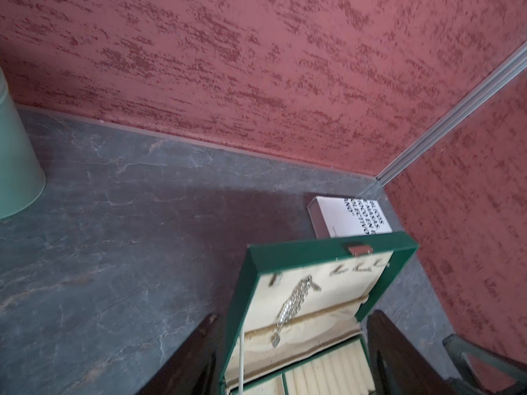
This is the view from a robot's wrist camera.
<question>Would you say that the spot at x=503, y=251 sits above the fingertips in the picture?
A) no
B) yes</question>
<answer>B</answer>
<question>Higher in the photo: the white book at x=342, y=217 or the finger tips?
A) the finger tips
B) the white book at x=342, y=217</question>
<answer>B</answer>
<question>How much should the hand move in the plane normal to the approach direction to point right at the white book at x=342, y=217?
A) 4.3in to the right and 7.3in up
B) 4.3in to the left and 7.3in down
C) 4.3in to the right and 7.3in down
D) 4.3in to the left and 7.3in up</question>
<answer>C</answer>
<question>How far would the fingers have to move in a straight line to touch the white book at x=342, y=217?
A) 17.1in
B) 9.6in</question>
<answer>A</answer>
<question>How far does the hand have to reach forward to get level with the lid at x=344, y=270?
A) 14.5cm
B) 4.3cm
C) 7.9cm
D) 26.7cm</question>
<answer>A</answer>
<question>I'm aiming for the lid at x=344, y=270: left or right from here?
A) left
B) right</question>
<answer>B</answer>
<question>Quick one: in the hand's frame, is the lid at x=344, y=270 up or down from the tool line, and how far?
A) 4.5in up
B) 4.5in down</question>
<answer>B</answer>
